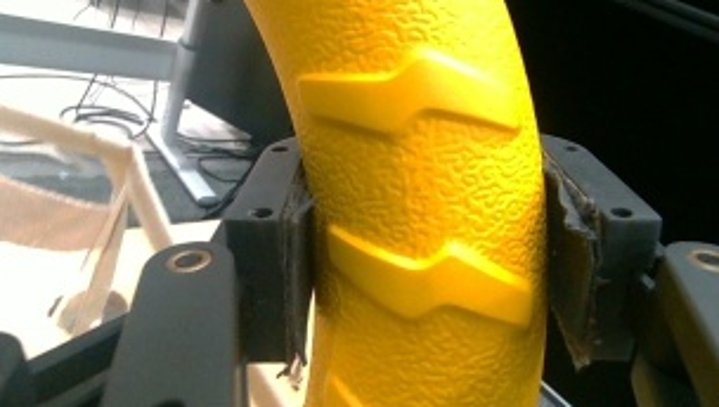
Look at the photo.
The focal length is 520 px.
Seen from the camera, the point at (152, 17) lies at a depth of 2.755 m.
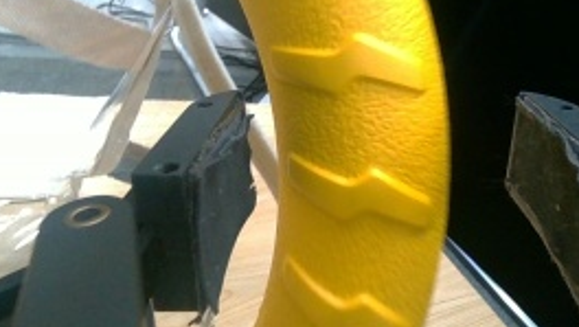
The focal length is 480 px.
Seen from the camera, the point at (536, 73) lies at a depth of 1.077 m.
